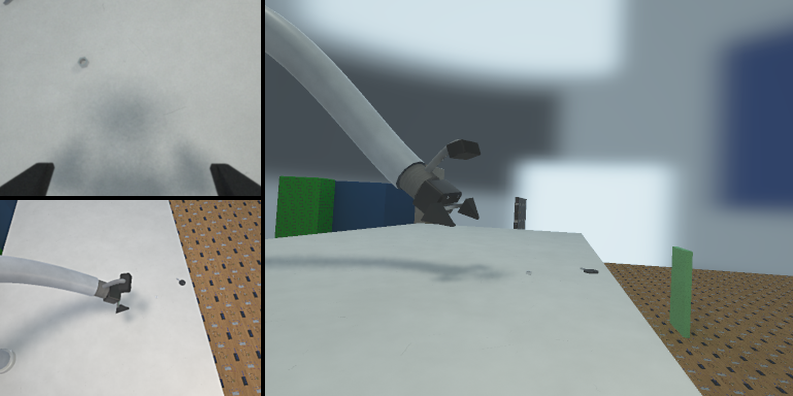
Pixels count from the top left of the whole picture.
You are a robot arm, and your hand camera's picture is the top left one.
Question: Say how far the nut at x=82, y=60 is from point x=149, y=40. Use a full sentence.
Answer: The real-world distance between the nut at x=82, y=60 and point x=149, y=40 is approximately 7 cm.

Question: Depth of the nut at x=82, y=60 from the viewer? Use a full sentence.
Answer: Looking through the camera, the nut at x=82, y=60 is about 23 cm away.

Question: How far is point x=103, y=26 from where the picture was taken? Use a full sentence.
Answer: Seen from the camera, point x=103, y=26 lies at a depth of 24 cm.

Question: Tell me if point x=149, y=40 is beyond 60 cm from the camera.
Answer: No.

